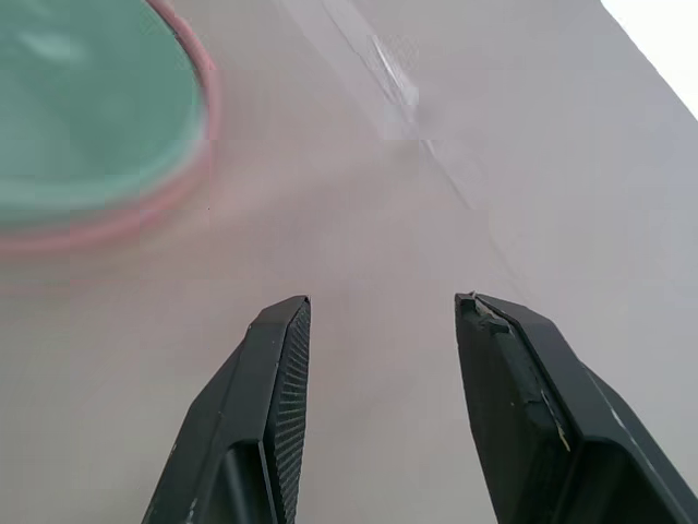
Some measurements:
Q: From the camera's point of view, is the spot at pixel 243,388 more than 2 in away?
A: Yes
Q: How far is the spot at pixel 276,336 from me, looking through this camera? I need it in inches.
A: 2.9
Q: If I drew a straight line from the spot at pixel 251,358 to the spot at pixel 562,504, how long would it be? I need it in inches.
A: 2.0
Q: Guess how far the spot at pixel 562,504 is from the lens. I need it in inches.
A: 2.4
